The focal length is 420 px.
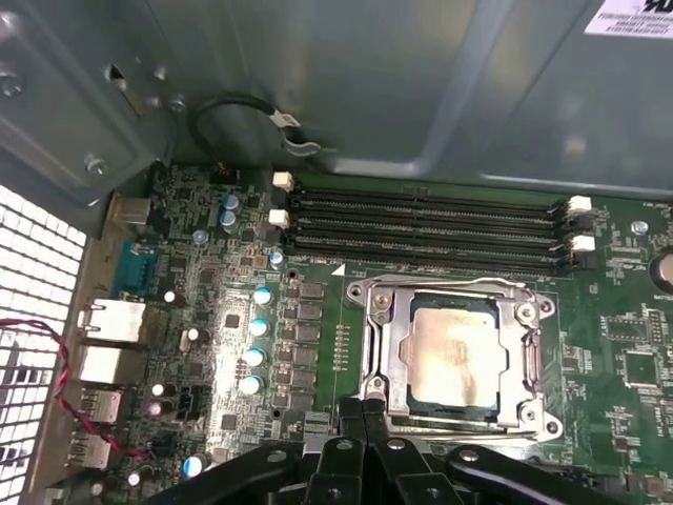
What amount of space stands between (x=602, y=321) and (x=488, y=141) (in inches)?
4.16

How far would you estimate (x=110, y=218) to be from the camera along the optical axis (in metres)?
0.19

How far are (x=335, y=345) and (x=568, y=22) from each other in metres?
0.15

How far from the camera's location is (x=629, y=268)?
21.1 cm

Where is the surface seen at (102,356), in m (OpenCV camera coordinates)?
(-0.095, 0.041, 0.170)

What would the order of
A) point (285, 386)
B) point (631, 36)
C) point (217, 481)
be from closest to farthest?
point (217, 481), point (631, 36), point (285, 386)

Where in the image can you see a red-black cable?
[63, 370]

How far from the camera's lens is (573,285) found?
0.684 feet

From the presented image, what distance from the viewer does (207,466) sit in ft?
0.60

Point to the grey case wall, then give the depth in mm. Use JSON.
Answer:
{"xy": [367, 84], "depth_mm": 162}

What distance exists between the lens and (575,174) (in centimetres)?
20.7

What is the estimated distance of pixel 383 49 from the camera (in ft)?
0.47

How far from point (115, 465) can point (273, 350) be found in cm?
8.2

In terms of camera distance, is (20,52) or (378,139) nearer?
(20,52)

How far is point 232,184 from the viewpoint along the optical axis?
0.22 m

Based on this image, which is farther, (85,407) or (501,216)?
(501,216)

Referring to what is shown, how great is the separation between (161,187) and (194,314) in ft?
0.23

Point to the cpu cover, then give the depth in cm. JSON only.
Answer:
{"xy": [383, 346], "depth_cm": 19.4}

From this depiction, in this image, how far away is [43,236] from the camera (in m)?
0.15

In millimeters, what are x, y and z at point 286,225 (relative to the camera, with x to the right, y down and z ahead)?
(-23, -15, 201)
